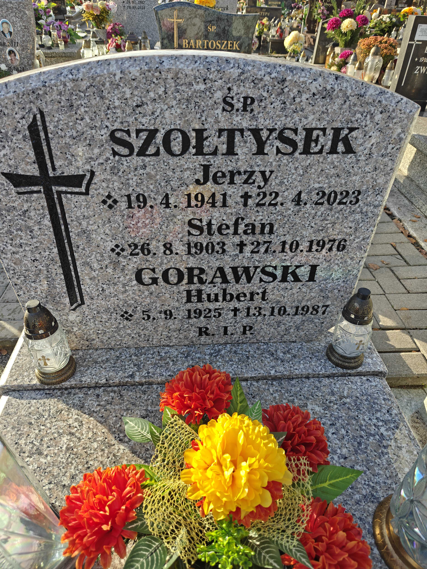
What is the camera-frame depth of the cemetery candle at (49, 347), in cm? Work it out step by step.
Edge pixels: (33, 299), (59, 383)
Actual size across the view ≈ 20.9 cm
Apparent size = √((59 − 33)² + (383 − 299)²) = 88 px
Focal length ≈ 380 px
Distance from the camera = focal length × actual size / apparent size = 380 × 20.9 / 88 = 90.2 cm
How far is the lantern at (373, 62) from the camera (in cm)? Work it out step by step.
Edge pixels: (378, 46), (367, 81)
Actual size across the view ≈ 32.2 cm
Apparent size = √((378 − 367)² + (81 − 46)²) = 37 px
Distance from the camera = focal length × actual size / apparent size = 380 × 32.2 / 37 = 330.7 cm
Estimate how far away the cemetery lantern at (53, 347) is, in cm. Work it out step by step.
Edge pixels: (32, 299), (59, 383)
Actual size across the view ≈ 21.0 cm
Apparent size = √((59 − 32)² + (383 − 299)²) = 88 px
Distance from the camera = focal length × actual size / apparent size = 380 × 21.0 / 88 = 90.7 cm
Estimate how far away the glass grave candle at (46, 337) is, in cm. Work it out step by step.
Edge pixels: (33, 299), (59, 383)
Actual size across the view ≈ 20.8 cm
Apparent size = √((59 − 33)² + (383 − 299)²) = 88 px
Distance from the camera = focal length × actual size / apparent size = 380 × 20.8 / 88 = 89.8 cm
